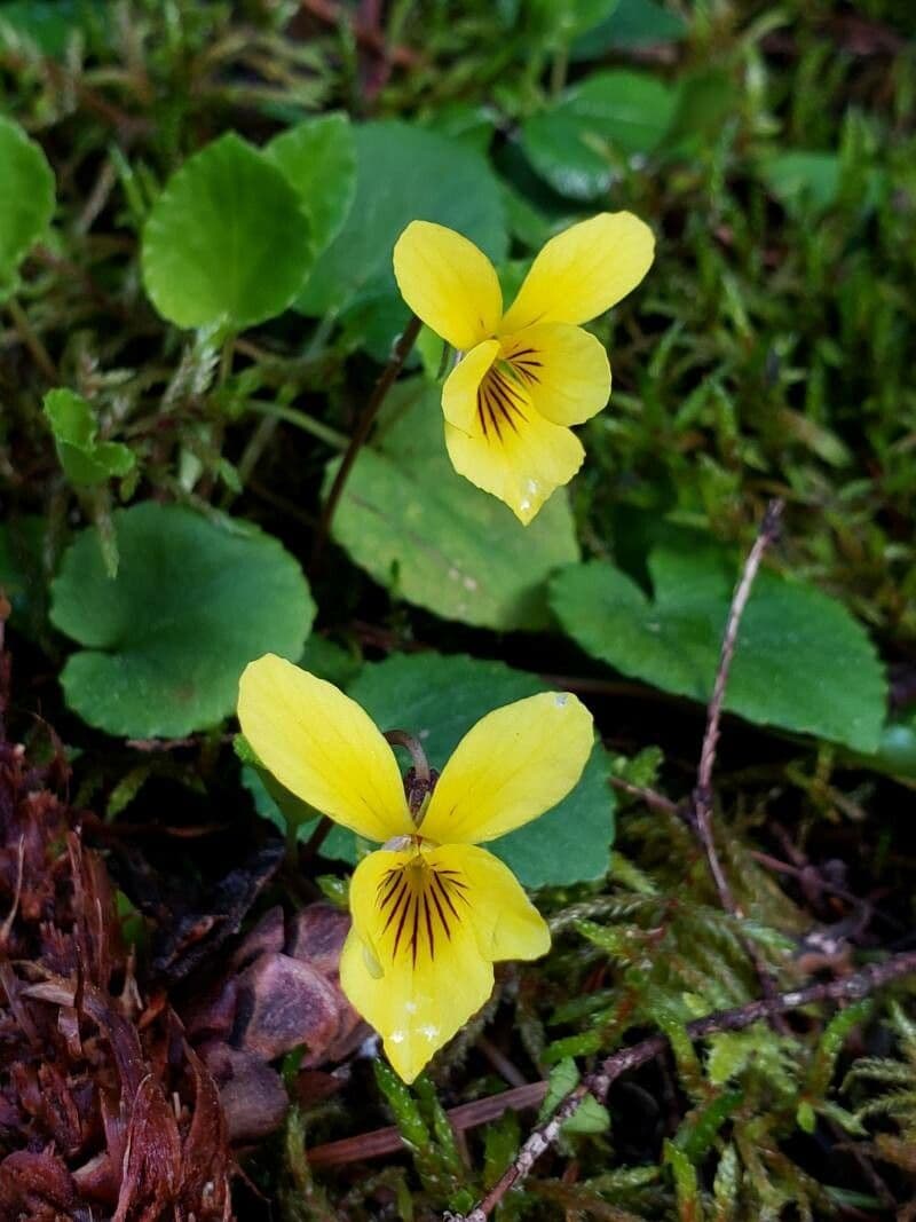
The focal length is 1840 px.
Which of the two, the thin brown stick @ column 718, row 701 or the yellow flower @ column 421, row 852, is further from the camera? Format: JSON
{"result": "thin brown stick"}
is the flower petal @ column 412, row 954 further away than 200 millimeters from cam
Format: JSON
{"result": false}
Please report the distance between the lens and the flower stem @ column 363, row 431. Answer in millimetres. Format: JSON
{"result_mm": 113}
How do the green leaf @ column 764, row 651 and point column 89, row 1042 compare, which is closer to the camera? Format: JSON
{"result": "point column 89, row 1042"}
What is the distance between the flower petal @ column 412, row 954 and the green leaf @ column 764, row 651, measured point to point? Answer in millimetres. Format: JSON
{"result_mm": 42}
